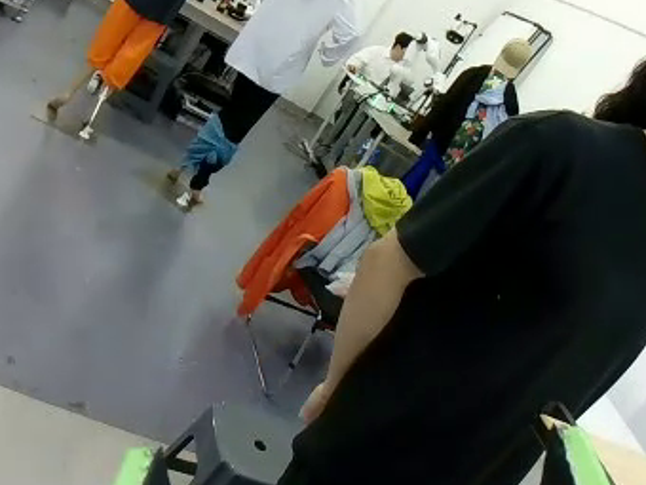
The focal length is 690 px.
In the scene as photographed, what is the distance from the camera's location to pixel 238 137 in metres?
3.37

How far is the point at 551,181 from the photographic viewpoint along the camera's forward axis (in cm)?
74.2

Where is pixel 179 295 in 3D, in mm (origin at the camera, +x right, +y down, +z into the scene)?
(-584, 217, 2759)

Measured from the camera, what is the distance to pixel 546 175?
0.74 m

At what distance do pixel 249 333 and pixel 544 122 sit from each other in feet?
7.24

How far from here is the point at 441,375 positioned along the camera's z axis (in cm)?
82.4

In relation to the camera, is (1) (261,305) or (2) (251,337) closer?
(2) (251,337)

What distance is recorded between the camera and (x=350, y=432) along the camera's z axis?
2.868ft

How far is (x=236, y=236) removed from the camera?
11.437 feet

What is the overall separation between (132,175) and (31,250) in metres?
1.04

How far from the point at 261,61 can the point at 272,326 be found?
1.20 meters

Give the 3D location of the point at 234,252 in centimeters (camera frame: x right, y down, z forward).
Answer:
(-43.0, 4.6, 333.8)

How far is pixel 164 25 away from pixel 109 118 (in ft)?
2.47

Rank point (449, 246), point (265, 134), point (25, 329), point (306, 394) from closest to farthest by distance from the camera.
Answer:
point (449, 246) → point (25, 329) → point (306, 394) → point (265, 134)

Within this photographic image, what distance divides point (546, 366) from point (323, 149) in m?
4.30

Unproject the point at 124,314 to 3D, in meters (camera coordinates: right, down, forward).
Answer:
(-0.726, 0.265, 2.440)

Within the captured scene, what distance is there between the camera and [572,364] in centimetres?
82.5

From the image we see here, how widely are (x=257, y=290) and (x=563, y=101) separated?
344.2 centimetres

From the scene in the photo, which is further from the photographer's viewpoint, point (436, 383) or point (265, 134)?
point (265, 134)

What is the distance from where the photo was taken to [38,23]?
14.235 ft

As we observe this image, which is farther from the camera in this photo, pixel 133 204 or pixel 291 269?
pixel 133 204

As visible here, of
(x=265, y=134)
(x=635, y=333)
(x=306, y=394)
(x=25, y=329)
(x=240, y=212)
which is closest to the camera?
(x=635, y=333)

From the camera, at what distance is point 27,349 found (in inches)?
78.63
